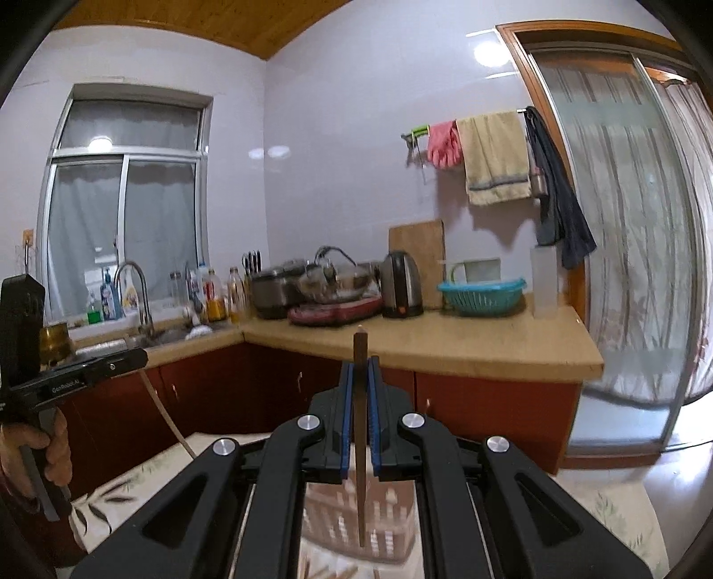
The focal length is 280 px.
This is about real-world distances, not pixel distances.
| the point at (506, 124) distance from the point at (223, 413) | 153 cm |
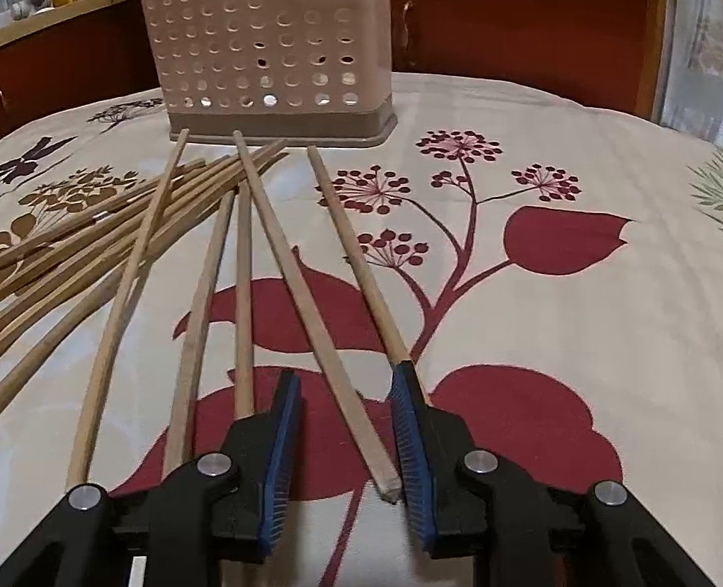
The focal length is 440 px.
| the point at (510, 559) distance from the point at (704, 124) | 141 cm |
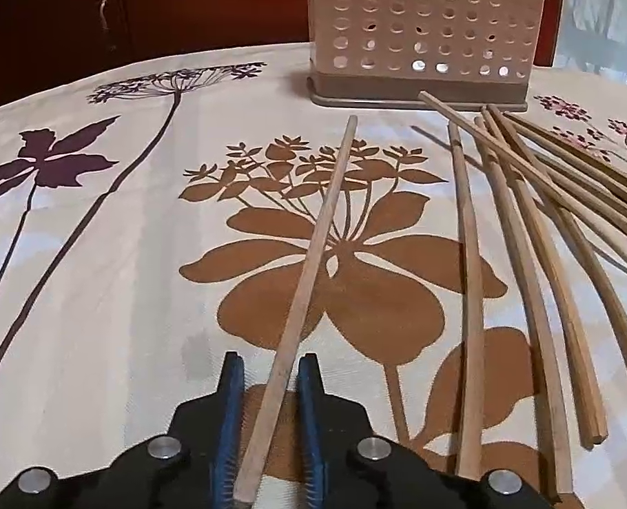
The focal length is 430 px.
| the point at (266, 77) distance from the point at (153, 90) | 10 cm |
